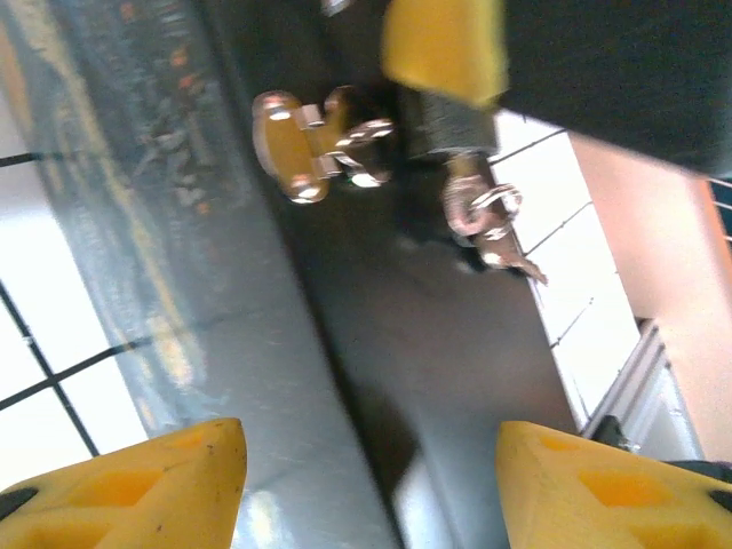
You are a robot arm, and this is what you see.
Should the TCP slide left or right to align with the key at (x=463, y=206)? right
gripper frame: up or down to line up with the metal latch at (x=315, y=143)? up
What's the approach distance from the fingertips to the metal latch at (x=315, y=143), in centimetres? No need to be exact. 3
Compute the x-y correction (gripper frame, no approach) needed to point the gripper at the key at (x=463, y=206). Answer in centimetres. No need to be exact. right 2 / up 4
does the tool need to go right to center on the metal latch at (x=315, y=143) no
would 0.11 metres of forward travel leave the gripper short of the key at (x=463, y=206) no
